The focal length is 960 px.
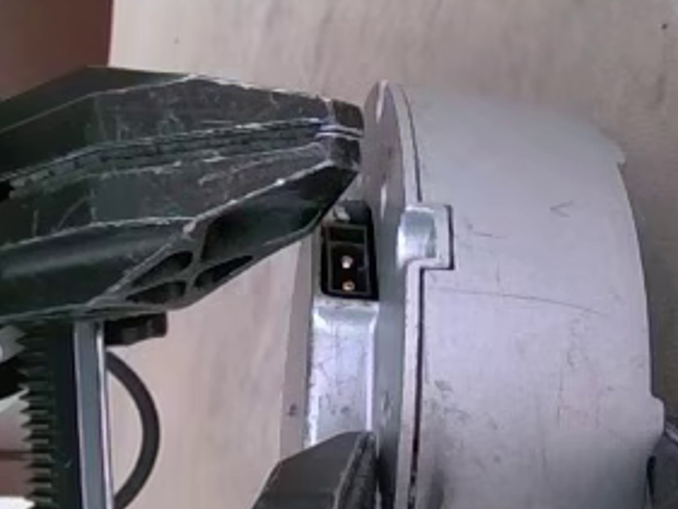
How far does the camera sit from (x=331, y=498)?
7.7 cm

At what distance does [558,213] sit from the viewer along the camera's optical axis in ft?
0.335

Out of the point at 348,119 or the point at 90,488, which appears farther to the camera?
the point at 90,488

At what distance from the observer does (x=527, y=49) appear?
0.177m

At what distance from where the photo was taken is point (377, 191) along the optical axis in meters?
0.114

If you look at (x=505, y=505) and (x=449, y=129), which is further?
(x=449, y=129)

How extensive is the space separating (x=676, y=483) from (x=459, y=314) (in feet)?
0.085

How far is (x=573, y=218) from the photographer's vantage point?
102 millimetres

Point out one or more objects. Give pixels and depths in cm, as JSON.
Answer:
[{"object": "housing", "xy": [532, 445], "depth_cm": 9.0}]

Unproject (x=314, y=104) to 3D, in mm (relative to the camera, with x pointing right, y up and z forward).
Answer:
(-2, 16, 108)

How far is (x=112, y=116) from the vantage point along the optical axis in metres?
0.118

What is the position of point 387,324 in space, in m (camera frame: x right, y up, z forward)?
(0.005, -0.007, 0.100)

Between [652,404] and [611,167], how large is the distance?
1.22 inches

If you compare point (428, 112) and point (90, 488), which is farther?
point (90, 488)

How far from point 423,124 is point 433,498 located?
0.145 ft

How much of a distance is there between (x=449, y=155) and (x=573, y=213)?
15 mm

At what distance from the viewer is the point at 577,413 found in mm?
90

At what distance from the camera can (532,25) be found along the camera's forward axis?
0.176 metres
